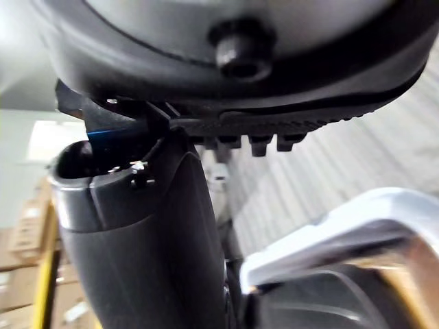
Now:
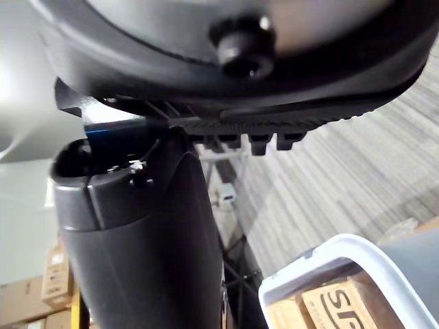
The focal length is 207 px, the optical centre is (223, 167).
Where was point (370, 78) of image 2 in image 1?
on the gripper
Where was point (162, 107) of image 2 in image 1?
on the gripper
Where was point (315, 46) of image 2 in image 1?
on the gripper
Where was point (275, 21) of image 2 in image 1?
moved
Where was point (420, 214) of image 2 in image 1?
hidden
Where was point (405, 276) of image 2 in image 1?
out of view
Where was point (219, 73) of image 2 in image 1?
on the gripper
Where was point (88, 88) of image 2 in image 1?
on the gripper
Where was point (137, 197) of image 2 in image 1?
on the gripper
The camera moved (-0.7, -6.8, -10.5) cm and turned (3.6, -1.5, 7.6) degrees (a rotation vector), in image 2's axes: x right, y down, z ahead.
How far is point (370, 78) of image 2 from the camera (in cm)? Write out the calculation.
Same point in image 1: it moves with the camera, so can't triangulate
Depth ≈ 5.4 cm
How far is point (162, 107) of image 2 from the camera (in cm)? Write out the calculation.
Same point in image 1: it moves with the camera, so can't triangulate
Depth ≈ 6.4 cm
